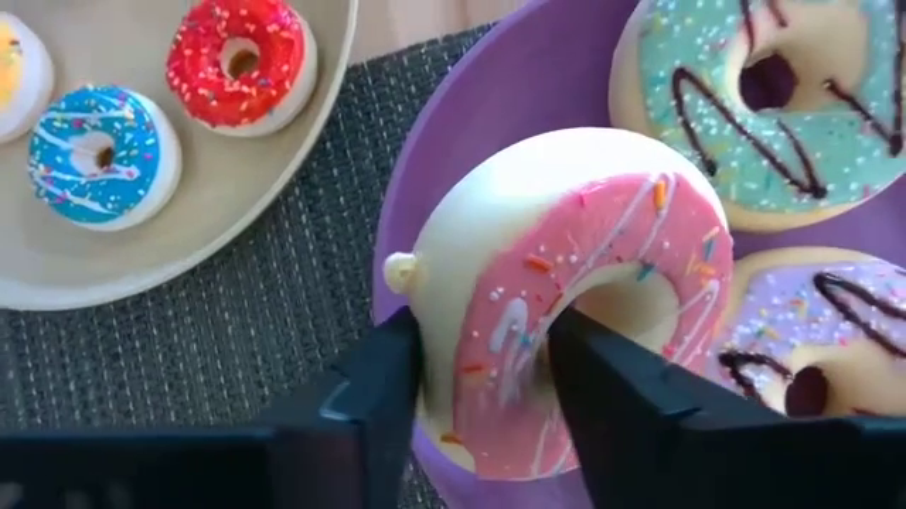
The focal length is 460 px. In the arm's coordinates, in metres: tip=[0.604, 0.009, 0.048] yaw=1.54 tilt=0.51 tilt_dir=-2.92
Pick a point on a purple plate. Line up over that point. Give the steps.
Purple plate: pixel (487, 105)
Spot straight below the gripper: (495, 332)
Offset right in the picture ≈ -0.003 m
Offset up in the picture ≈ 0.072 m
Picture right, in the arm's axes = (cos(yaw), sin(yaw)) = (cos(1.54), sin(1.54)) = (0.031, 1.000)
Picture up, in the arm's axes = (-sin(yaw), cos(yaw)) = (-1.000, 0.031)
Move = offset right × picture right + offset up × picture up = -0.003 × (0.031, 1.000) + 0.072 × (-1.000, 0.031) = (-0.072, -0.001) m
New position = tip + move = (0.604, 0.009) + (-0.072, -0.001) = (0.532, 0.008) m
Distance to move = √((-0.072)² + (-0.001)²) = 0.072 m
Already lined up (within 0.02 m)? 0.072 ≥ 0.02, so no
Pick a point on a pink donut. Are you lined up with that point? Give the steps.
Pink donut: pixel (581, 289)
Spot straight below the gripper: (495, 332)
Offset right in the picture ≈ 0.018 m
Offset up in the picture ≈ 0.010 m
Picture right, in the arm's axes = (cos(yaw), sin(yaw)) = (cos(1.54), sin(1.54)) = (0.031, 1.000)
Picture up, in the arm's axes = (-sin(yaw), cos(yaw)) = (-1.000, 0.031)
Move = offset right × picture right + offset up × picture up = 0.018 × (0.031, 1.000) + 0.010 × (-1.000, 0.031) = (-0.009, 0.018) m
New position = tip + move = (0.604, 0.009) + (-0.009, 0.018) = (0.595, 0.027) m
Distance to move = √((-0.009)² + 0.018²) = 0.02012 m
Lined up (within 0.02 m)? 0.02012 ≥ 0.02, so no
